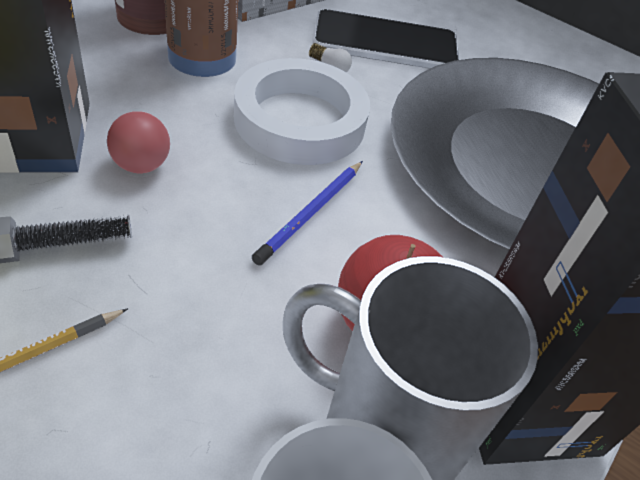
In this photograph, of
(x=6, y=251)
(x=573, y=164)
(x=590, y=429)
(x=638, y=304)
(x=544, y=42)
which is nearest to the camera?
(x=638, y=304)

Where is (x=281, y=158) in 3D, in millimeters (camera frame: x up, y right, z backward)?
(62, -29, -472)

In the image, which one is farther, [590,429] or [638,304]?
[590,429]

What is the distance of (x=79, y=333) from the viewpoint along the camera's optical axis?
0.348 meters

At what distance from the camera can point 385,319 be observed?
0.990 feet

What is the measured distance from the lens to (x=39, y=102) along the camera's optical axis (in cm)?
39.1

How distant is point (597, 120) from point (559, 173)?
0.031 metres

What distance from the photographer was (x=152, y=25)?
559 millimetres

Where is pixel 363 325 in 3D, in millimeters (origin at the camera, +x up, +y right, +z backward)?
(-34, 17, -248)

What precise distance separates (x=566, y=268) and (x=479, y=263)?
0.176 meters

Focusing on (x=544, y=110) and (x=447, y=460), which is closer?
(x=447, y=460)

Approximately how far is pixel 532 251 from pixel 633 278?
68 mm

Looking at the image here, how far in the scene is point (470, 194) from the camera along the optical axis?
18.34 inches

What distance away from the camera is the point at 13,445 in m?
0.308

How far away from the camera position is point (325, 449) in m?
0.264

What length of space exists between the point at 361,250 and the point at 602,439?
6.31 inches

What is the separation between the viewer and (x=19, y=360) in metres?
0.333
